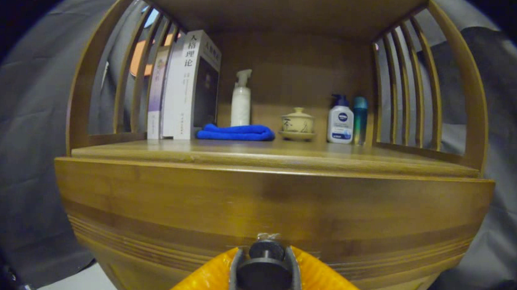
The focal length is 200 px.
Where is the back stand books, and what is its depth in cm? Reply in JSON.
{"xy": [182, 85], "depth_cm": 31.2}
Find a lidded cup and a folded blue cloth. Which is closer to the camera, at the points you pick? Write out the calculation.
Lidded cup: at (297, 124), depth ≈ 39.9 cm
Folded blue cloth: at (235, 132), depth ≈ 35.0 cm
Comparison: 35.0 < 39.9
Closer to the camera: folded blue cloth
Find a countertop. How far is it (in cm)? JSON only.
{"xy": [268, 159], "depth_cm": 15.9}
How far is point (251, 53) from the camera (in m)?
0.43
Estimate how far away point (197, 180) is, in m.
0.15
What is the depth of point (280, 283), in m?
0.10
